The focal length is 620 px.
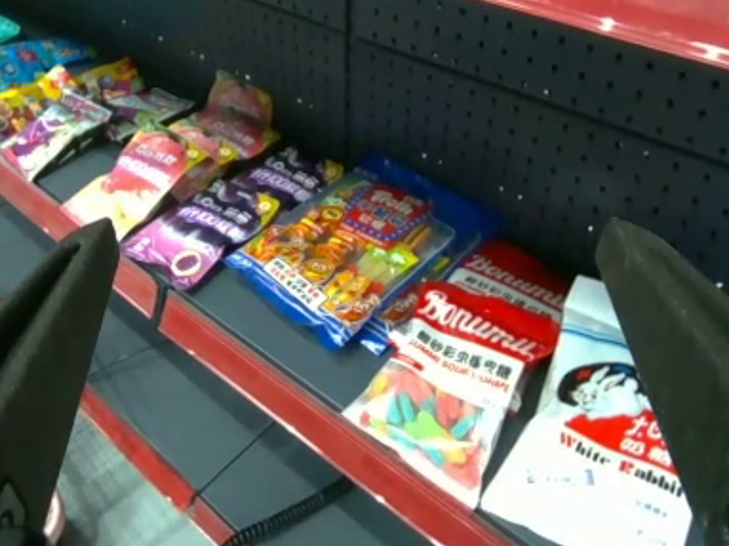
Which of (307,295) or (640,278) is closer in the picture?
(640,278)

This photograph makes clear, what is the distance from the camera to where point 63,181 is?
2.483 feet

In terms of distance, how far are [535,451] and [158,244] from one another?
0.42 meters

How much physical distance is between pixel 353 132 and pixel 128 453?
1.963 ft

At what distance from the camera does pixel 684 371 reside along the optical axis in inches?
4.04

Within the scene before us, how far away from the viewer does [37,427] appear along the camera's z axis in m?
0.09

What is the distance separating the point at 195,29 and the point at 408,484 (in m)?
0.64

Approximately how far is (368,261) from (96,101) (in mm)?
533

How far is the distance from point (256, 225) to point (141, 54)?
441 mm

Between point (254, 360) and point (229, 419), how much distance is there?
41.4 centimetres

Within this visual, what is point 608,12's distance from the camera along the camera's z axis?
19.9 cm

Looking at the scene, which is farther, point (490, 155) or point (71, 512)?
point (71, 512)

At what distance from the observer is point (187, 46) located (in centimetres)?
85.1

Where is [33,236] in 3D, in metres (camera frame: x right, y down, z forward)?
(-0.653, -0.070, 1.179)

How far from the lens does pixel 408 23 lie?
608mm

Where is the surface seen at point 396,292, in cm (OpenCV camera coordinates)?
(2.9, 1.9, 60.2)

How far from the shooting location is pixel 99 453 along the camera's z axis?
3.277ft

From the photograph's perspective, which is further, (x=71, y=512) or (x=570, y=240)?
(x=71, y=512)

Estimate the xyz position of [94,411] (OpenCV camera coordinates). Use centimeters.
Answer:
(-42.6, 22.0, 95.6)

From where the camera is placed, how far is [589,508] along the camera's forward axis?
1.557ft

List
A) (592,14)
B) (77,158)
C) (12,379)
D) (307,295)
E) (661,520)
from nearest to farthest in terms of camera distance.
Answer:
1. (12,379)
2. (592,14)
3. (661,520)
4. (307,295)
5. (77,158)

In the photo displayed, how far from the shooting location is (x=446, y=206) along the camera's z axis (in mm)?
683

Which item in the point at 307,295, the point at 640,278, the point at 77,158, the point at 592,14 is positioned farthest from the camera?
the point at 77,158
